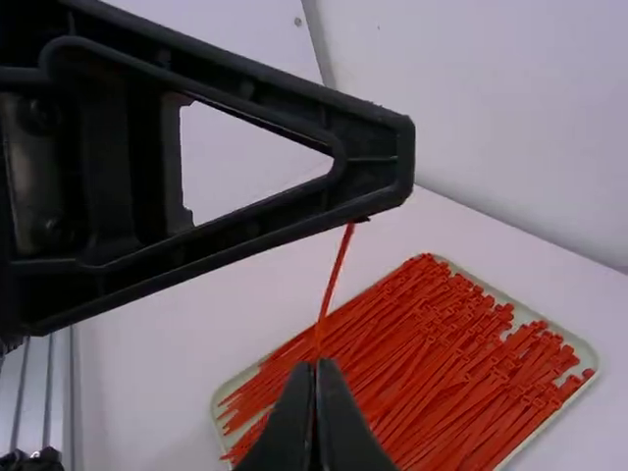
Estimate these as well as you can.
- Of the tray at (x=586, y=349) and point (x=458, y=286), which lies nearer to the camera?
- the tray at (x=586, y=349)
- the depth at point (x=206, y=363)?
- 52.4 cm
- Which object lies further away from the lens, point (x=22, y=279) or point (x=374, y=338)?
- point (x=374, y=338)
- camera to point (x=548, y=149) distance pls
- 50.1 cm
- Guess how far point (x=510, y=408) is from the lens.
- 37.2 cm
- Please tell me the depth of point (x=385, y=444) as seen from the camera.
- 37.7 cm
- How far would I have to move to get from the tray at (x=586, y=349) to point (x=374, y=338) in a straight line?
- 22.6 cm
